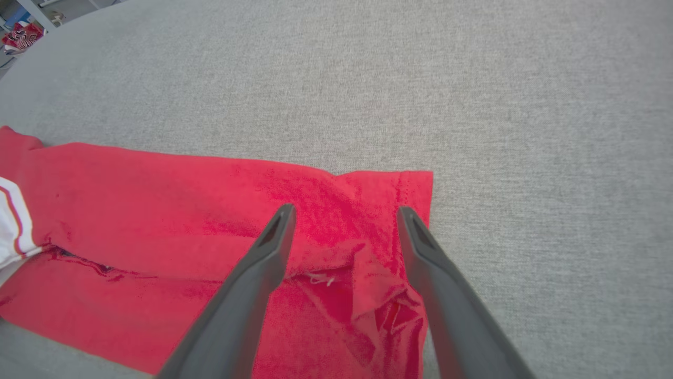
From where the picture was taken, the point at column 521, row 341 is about 0.12 metres away.
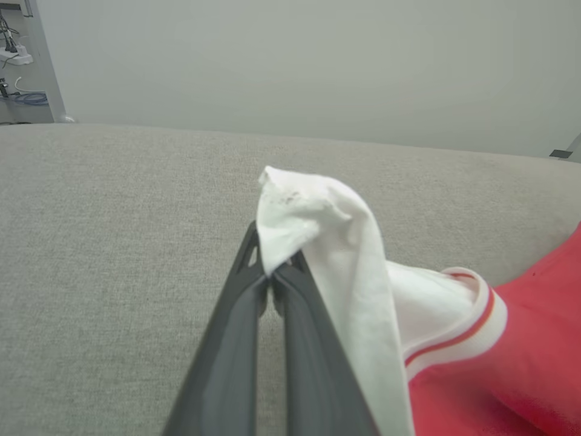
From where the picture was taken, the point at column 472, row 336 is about 0.13 metres away.
